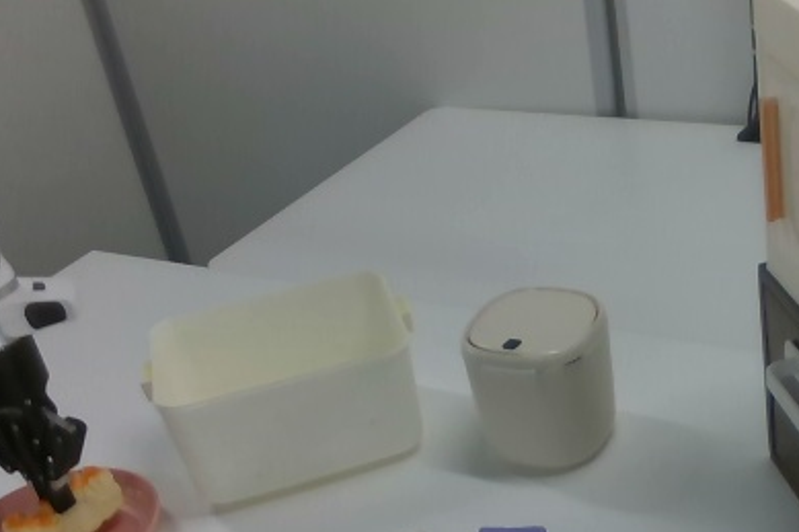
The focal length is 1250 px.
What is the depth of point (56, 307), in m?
1.089
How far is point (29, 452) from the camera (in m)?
1.140
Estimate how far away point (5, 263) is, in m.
1.084
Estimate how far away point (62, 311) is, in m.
1.093
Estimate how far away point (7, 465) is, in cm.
117.3
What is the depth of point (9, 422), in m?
1.138
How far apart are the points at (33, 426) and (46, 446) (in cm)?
3.5
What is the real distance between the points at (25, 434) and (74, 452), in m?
0.045
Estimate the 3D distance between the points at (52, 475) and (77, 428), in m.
0.066
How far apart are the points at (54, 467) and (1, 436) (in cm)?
5.6
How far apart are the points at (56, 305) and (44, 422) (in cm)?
11.1
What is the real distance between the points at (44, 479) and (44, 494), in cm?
2.5
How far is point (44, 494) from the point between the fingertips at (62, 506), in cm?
2.2
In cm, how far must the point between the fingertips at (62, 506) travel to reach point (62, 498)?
2.3
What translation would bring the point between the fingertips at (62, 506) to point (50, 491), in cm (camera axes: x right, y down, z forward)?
-0.2, -1.6, -2.4
